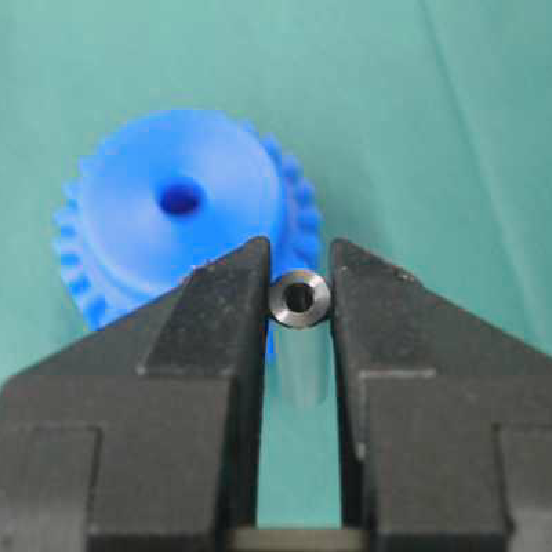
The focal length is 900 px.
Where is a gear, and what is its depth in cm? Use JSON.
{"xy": [180, 222], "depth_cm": 25.2}
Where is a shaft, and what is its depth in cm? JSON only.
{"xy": [300, 298], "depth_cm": 14.7}
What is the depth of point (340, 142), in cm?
31.5
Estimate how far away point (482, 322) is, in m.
0.110
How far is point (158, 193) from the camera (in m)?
0.257
